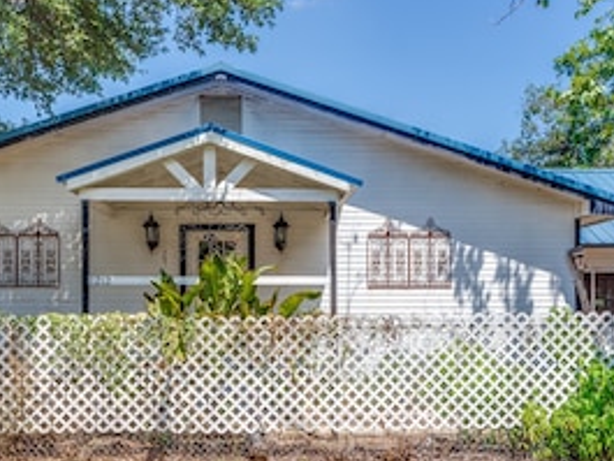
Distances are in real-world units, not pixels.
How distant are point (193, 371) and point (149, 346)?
0.53 m

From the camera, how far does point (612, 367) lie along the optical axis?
750 cm

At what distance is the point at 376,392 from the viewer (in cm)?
746

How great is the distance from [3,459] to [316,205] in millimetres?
5573

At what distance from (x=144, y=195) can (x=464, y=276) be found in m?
4.91

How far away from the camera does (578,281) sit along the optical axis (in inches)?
428

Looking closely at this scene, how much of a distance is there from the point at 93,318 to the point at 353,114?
16.9 feet

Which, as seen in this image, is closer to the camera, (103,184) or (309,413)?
(309,413)

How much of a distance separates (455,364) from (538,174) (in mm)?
4106

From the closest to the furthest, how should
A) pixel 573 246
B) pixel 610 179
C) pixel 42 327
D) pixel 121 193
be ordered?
pixel 42 327
pixel 121 193
pixel 573 246
pixel 610 179

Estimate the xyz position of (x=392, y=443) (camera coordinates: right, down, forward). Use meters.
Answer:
(0.89, 2.25, 7.34)

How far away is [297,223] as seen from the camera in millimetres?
10953

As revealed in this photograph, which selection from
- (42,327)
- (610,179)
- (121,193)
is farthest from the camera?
(610,179)

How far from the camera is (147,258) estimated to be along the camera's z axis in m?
10.8

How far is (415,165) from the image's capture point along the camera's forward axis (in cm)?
1097

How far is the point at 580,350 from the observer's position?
755 cm

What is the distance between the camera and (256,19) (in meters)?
10.2

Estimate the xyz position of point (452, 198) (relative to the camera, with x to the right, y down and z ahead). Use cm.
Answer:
(217, -45, 1089)

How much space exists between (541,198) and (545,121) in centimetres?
2382

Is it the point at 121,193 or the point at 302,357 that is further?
the point at 121,193

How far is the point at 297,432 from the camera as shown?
7.48 metres

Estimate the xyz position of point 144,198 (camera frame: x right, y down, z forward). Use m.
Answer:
(-2.02, -0.38, 8.83)

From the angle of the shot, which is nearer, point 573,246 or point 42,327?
point 42,327
